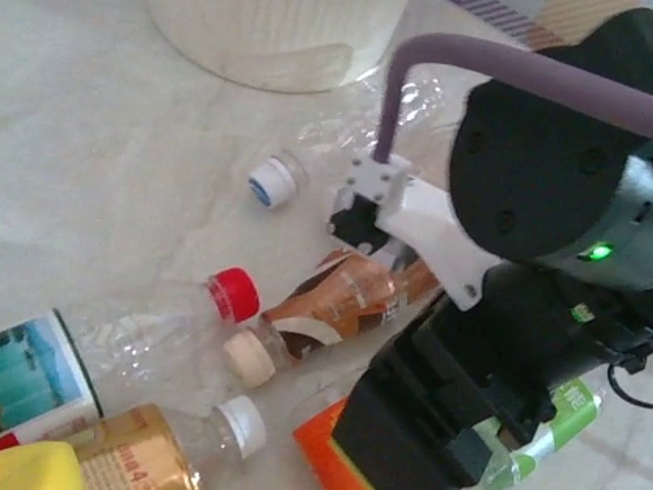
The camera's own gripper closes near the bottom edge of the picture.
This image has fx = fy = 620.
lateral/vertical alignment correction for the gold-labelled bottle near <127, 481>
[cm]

left 11.3 centimeters and down 13.9 centimeters

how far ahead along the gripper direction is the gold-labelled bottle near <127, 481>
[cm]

approximately 12.6 centimeters

